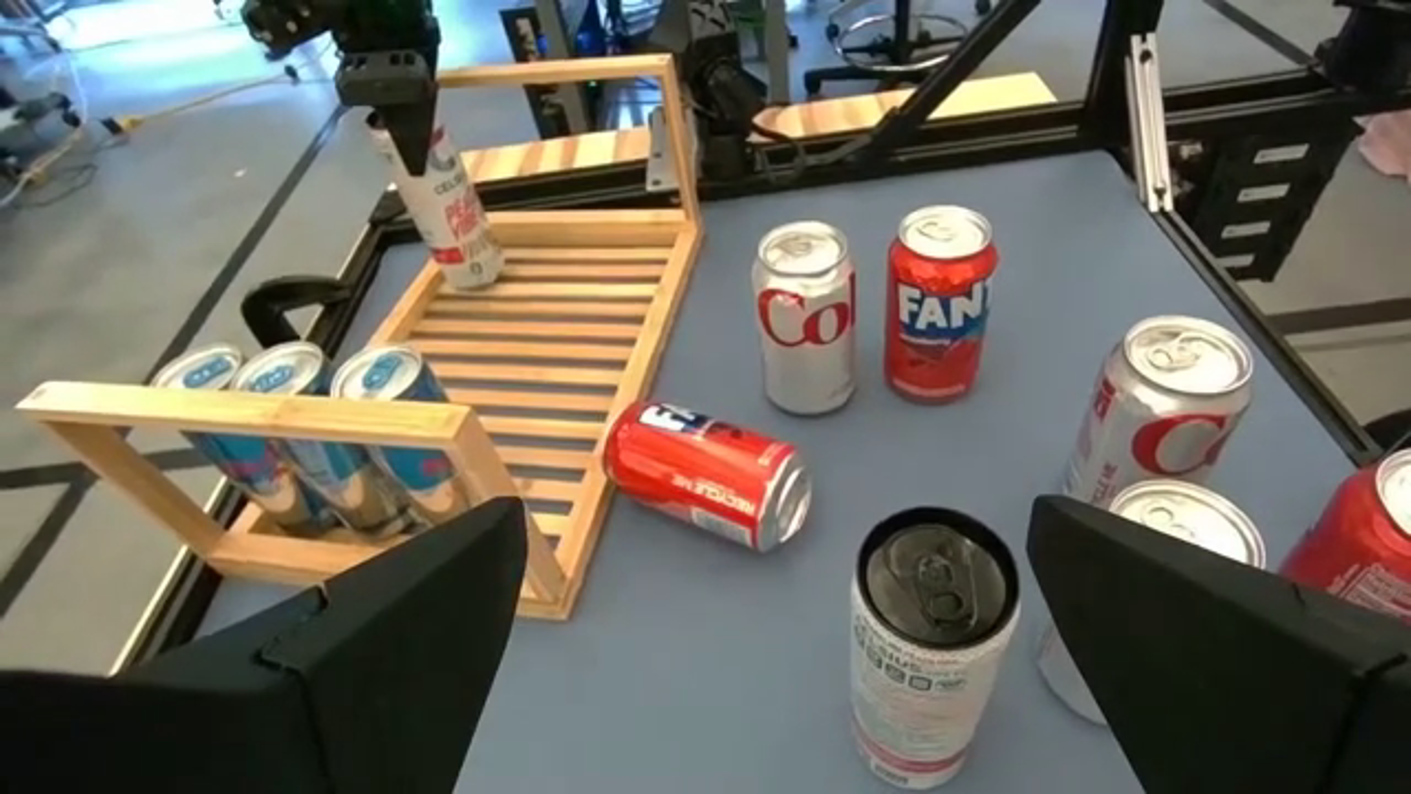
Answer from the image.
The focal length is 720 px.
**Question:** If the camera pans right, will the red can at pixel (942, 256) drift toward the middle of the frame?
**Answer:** yes

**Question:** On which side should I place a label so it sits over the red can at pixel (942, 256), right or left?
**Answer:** right

